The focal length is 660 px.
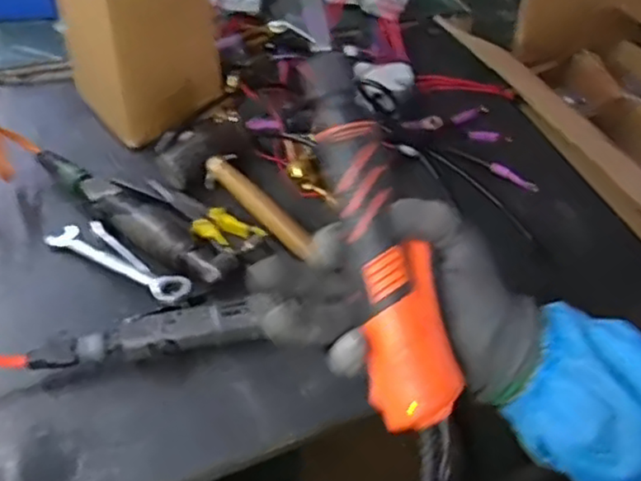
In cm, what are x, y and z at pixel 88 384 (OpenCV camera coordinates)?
(-19.6, 12.0, 62.0)

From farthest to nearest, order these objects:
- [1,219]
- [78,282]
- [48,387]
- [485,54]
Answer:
[485,54]
[1,219]
[78,282]
[48,387]

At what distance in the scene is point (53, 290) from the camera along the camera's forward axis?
693 millimetres

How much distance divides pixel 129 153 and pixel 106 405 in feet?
1.14

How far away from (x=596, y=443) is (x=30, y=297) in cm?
54.0

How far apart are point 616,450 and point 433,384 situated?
11.9 cm

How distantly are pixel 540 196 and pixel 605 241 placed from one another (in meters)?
0.11

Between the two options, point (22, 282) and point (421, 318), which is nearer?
point (421, 318)

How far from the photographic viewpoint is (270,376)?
62.4cm

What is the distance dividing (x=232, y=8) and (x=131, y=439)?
68.5 centimetres

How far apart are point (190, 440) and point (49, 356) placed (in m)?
0.14

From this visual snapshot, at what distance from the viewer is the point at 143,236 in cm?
71.2

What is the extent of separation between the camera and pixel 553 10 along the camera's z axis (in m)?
1.09

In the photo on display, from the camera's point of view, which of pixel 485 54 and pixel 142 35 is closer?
pixel 142 35

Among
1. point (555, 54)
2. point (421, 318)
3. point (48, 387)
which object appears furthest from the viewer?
point (555, 54)

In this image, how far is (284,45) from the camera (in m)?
0.98

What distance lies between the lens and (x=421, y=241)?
391 mm

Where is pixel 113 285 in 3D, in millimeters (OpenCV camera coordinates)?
(-197, 39, 682)

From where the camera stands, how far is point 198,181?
2.531ft

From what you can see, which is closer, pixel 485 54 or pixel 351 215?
pixel 351 215

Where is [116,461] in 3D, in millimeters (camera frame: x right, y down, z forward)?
(-161, 177, 589)

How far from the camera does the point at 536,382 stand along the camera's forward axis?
407 millimetres

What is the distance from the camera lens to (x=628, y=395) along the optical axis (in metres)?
0.38
